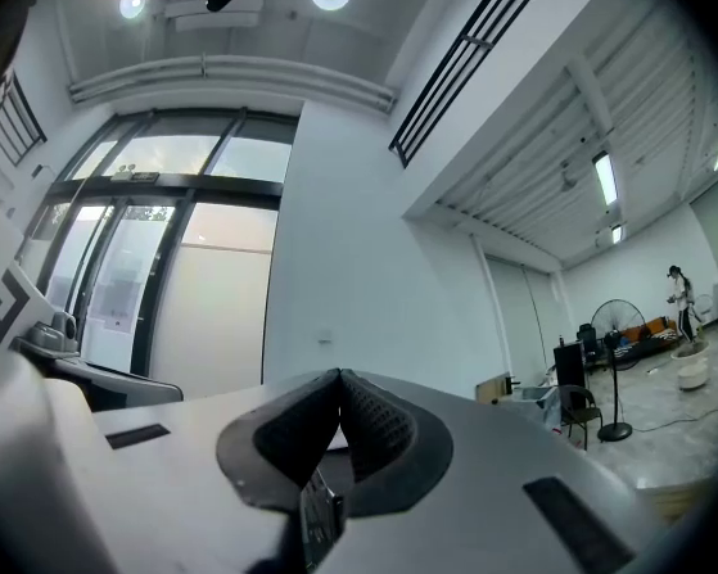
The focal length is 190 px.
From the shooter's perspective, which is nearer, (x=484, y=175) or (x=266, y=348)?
(x=266, y=348)

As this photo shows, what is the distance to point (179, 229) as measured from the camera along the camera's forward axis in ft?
4.174

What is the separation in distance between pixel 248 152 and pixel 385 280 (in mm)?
2281

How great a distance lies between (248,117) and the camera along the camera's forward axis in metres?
2.120

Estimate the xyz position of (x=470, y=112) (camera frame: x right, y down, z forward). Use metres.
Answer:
(0.867, -1.282, 1.040)

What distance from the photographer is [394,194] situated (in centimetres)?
203.9

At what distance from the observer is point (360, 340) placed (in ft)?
4.374

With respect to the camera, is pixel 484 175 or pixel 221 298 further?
pixel 484 175

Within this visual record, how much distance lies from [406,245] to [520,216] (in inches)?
83.15

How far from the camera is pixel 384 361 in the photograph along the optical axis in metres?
1.351

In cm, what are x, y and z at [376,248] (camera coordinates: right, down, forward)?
(15.8, -33.4, 166.6)

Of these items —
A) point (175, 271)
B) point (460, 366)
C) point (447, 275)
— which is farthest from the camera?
point (447, 275)

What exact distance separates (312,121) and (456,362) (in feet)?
10.679

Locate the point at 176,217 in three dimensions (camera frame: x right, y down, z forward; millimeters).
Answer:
(-1658, -622, 1281)

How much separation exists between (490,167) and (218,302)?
9.135 ft

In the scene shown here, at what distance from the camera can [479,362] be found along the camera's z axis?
1.710 metres

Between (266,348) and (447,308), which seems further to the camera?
(447,308)

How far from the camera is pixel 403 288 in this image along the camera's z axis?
1634 millimetres

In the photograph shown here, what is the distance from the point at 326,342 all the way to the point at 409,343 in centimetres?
64.5

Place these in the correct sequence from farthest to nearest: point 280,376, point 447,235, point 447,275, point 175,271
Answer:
point 447,235 > point 447,275 > point 175,271 > point 280,376

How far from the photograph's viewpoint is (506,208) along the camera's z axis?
2.190 meters

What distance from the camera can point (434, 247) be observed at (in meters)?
1.984

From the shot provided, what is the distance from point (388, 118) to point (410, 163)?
197.7cm
